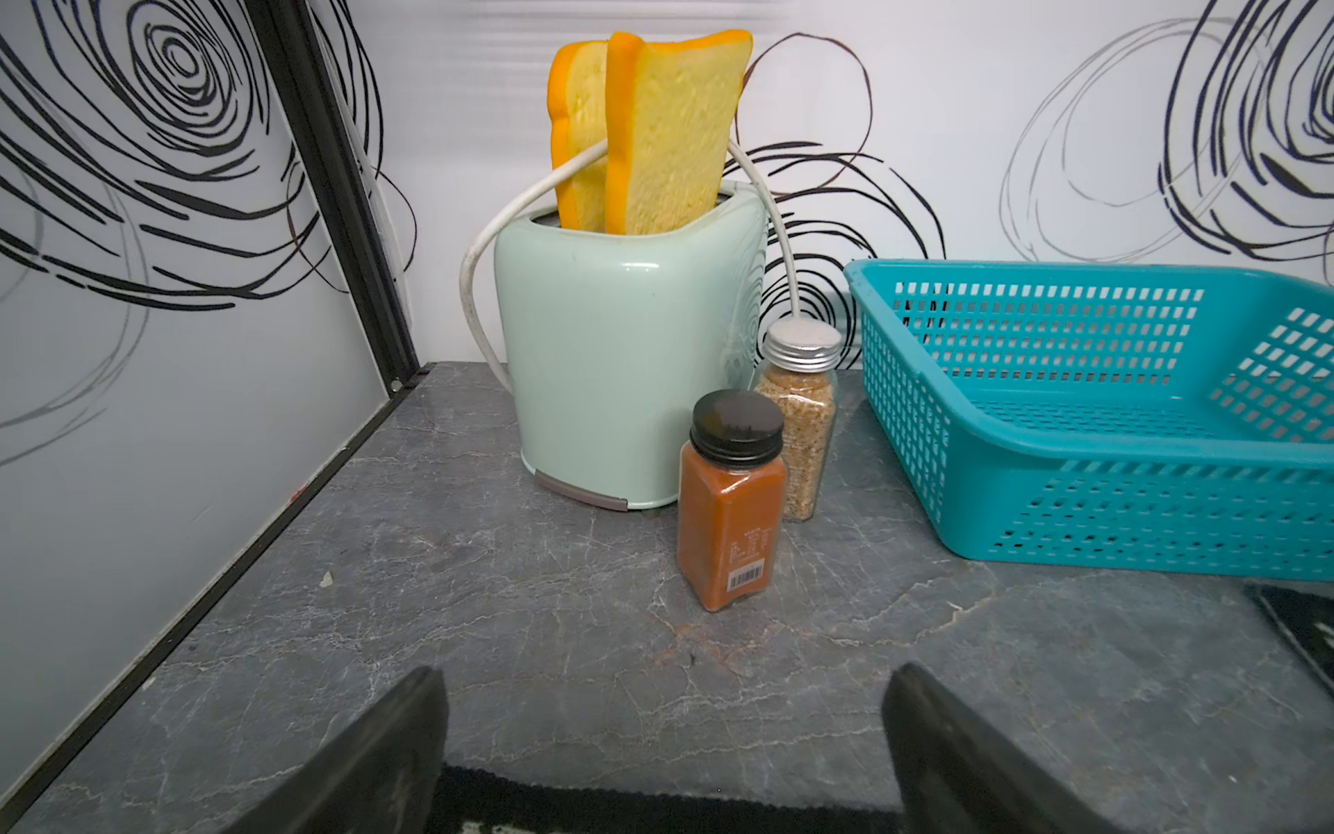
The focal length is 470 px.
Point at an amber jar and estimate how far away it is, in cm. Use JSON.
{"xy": [734, 473], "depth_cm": 20.2}
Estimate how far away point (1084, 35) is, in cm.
36.2
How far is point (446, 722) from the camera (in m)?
0.10
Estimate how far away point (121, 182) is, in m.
0.28
